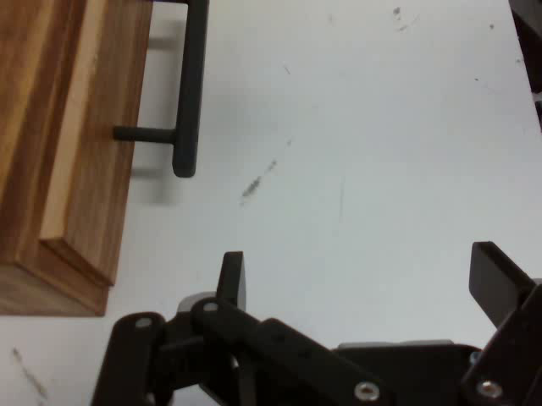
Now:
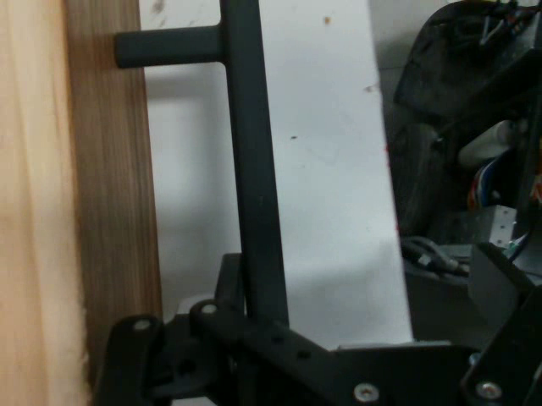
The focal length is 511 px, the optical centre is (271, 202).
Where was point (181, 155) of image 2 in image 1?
[408, 84]
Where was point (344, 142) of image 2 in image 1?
[505, 86]
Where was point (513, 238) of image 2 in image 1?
out of view
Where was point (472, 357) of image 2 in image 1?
on the gripper
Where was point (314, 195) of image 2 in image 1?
[489, 111]
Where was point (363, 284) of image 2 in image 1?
[521, 160]
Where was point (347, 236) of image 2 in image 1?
[510, 134]
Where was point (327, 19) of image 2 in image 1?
[491, 27]
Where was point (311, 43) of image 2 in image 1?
[483, 37]
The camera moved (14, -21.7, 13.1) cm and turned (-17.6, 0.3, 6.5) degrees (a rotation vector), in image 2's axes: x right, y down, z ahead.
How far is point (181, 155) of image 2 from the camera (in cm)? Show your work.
Same point in image 1: (408, 84)
Lens distortion: small
Without the rotation = (408, 84) rotated by (17.6, -0.3, -6.5) degrees = (398, -117)
Parallax in y = -117 - 155 = -272 px
Pixels from centre = -117 - 202 = -319 px
Depth = (focal length * move down - pixels from centre * move ahead) / parallax = (511 * (-21.7) - (-319) * 13.1) / (-272) = (-11088.7 - (-4178.9)) / (-272) = -6909.8 / (-272) = 25.4 cm
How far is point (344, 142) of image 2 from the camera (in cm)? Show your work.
Same point in image 1: (505, 86)
Lens distortion: small
Without the rotation = (505, 86) rotated by (17.6, -0.3, -6.5) degrees = (508, -128)
Parallax in y = -128 - 142 = -270 px
Pixels from centre = -128 - 202 = -330 px
Depth = (focal length * move down - pixels from centre * move ahead) / parallax = (511 * (-21.7) - (-330) * 13.1) / (-270) = (-11088.7 - (-4323)) / (-270) = -6765.7 / (-270) = 25.1 cm
